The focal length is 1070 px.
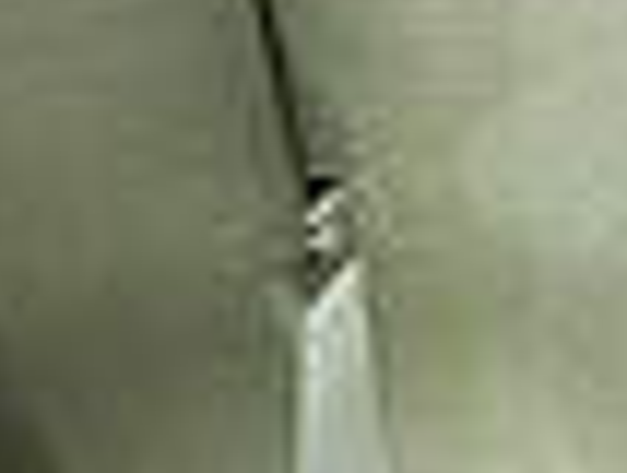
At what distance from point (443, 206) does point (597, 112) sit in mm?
169

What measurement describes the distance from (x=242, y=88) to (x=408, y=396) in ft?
1.302

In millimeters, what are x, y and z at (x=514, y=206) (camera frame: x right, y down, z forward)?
(159, -24, 836)

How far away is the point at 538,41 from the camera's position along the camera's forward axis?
75.2 centimetres

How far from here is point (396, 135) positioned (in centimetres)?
86.4

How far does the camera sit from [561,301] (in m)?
0.859

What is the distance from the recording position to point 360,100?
2.837 ft

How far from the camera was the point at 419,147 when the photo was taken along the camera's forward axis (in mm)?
857

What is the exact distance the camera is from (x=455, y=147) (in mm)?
838

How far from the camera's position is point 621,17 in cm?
70.9

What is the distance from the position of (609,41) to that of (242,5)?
0.808 feet

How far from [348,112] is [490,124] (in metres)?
0.125

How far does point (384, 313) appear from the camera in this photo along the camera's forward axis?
0.979m

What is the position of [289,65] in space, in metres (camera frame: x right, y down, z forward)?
(-0.015, -0.135, 0.872)

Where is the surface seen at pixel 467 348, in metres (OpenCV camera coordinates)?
(0.137, 0.100, 0.943)

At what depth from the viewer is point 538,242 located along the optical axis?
0.840 metres

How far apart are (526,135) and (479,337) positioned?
0.212 metres
